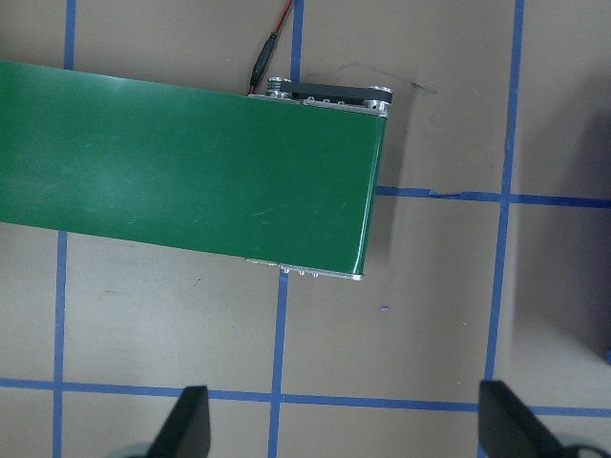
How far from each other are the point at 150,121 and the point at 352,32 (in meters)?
0.237

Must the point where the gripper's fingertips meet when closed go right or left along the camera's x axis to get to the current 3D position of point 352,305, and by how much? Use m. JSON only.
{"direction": "right", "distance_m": 0.036}

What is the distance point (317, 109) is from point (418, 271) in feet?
0.714

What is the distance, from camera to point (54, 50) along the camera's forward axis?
18.75 inches

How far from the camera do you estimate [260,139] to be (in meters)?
0.416

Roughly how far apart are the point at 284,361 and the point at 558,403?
12.87 inches

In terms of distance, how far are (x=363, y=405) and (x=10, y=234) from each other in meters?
0.442

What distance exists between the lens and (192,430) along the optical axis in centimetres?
12.6

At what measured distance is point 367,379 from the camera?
0.509m

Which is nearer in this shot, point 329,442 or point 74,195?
point 74,195

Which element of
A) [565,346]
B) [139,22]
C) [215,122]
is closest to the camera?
[215,122]

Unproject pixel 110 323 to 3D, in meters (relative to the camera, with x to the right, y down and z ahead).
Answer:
(-0.227, 0.111, 0.499)

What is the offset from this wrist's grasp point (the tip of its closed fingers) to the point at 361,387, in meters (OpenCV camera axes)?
(0.047, 0.127, 0.350)

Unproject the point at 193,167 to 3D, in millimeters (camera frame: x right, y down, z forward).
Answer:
(-112, -56, 418)

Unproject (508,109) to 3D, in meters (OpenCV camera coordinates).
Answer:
(0.220, -0.131, 0.491)

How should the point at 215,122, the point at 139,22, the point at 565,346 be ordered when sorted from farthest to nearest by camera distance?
the point at 565,346 → the point at 139,22 → the point at 215,122

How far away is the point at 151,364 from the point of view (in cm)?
50.3

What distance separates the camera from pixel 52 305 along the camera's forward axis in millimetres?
495

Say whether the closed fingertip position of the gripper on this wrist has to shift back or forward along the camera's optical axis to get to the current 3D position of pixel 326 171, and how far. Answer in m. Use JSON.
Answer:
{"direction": "forward", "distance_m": 0.260}

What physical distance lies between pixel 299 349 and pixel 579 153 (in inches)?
15.29

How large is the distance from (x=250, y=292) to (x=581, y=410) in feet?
1.358

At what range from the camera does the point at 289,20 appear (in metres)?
0.478

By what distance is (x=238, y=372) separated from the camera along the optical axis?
506mm

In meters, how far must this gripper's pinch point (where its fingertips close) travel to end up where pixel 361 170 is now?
0.286

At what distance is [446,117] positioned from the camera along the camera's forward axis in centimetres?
49.1

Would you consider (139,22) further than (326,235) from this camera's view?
Yes

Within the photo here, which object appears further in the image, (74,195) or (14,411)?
(14,411)
